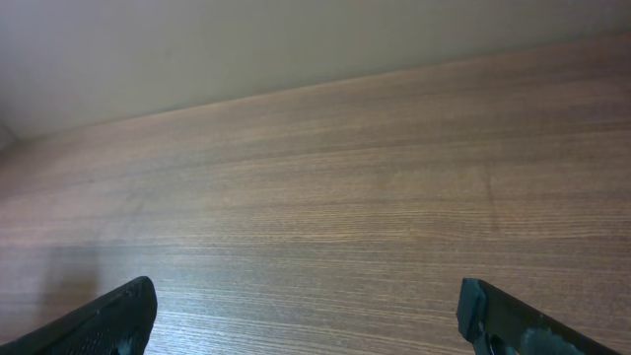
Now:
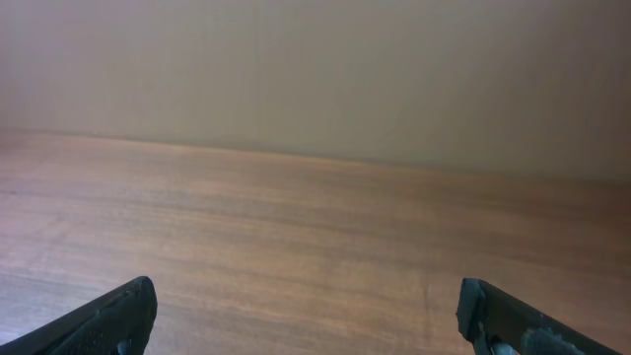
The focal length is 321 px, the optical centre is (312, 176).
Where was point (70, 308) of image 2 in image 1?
[162, 263]
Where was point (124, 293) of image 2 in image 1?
on the gripper
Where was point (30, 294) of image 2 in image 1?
[130, 258]
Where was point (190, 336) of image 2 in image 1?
[266, 268]
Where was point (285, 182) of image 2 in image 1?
[322, 111]
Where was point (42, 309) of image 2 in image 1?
[142, 267]
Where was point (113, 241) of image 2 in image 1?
[181, 202]
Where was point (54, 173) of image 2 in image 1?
[117, 157]
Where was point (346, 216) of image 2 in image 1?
[391, 129]
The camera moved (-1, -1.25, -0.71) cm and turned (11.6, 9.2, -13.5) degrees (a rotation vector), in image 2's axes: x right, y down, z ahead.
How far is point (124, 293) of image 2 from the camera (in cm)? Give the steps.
In image 1: it moves with the camera, so can't triangulate
Estimated depth ≈ 8.0 cm
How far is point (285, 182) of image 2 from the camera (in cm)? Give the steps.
In image 1: (322, 111)
Lens distortion: small
With the camera's turn undone = (322, 111) rotated by (-11.6, -9.2, 13.5) degrees = (278, 174)
Disparity in y = 174 − 182 = -8 px, too small to triangulate
Estimated depth ≈ 54.3 cm
